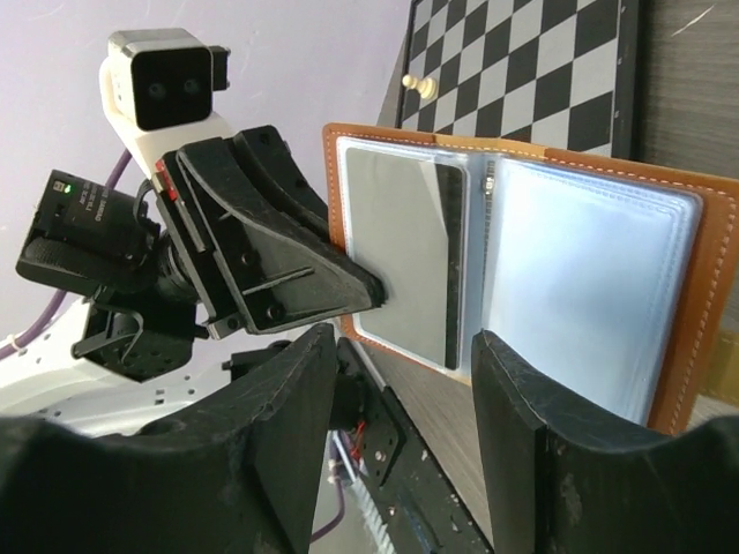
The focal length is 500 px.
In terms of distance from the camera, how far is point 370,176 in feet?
0.631

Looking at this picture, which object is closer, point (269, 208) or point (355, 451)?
point (269, 208)

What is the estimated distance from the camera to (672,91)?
284mm

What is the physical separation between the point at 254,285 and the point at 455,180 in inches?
5.03

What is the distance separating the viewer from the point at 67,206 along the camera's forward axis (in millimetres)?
292

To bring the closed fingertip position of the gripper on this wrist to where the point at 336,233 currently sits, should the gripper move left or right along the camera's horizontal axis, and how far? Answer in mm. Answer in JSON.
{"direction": "left", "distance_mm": 24}

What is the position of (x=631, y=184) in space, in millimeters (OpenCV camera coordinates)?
(68, -24, 125)

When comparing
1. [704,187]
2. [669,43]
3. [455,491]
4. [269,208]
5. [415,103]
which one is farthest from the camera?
[415,103]

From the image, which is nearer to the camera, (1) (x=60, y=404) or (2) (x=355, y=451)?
(1) (x=60, y=404)

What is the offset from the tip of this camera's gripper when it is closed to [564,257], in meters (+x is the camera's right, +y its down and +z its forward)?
(0.048, -0.023, -0.004)

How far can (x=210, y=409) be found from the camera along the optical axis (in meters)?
0.086

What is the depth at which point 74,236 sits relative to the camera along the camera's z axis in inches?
11.62

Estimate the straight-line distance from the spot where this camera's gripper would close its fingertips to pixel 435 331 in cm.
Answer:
5.5

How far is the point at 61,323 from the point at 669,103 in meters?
0.444

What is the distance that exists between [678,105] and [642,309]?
216 mm

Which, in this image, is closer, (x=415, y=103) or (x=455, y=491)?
(x=455, y=491)

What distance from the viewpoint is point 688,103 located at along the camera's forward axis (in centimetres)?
27.3

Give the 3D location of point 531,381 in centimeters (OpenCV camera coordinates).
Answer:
(3.2, 2.1, 9.6)

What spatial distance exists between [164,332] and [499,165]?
0.893ft

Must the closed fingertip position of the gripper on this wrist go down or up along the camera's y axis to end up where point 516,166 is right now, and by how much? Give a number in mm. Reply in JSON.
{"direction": "up", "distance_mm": 52}

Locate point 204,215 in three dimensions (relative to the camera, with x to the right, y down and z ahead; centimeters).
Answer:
(-7.9, -3.0, 24.8)

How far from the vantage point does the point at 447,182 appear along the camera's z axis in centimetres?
16.9

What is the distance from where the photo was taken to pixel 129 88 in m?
0.242

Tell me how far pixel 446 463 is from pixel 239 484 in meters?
0.391

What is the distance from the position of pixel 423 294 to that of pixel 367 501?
0.406 metres

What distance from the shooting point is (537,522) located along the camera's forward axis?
73 mm

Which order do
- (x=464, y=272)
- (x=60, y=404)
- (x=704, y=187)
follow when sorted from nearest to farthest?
(x=704, y=187), (x=464, y=272), (x=60, y=404)
